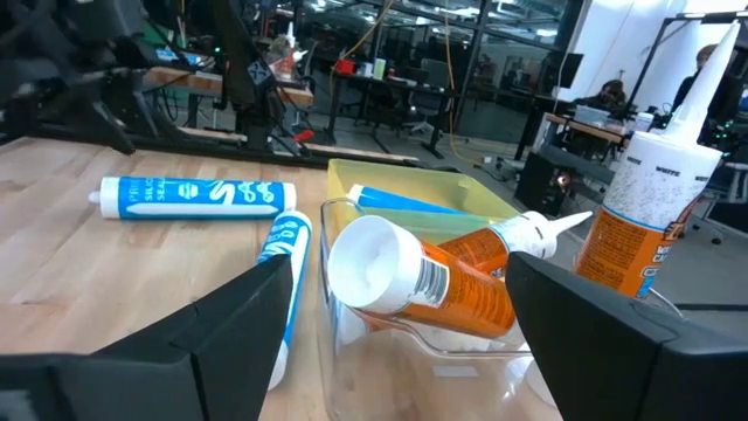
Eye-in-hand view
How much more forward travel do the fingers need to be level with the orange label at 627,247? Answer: 12.9 centimeters
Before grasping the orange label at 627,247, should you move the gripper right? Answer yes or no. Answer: yes
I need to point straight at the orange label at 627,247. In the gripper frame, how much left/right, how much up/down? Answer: 15.9 centimeters right; 5.8 centimeters down
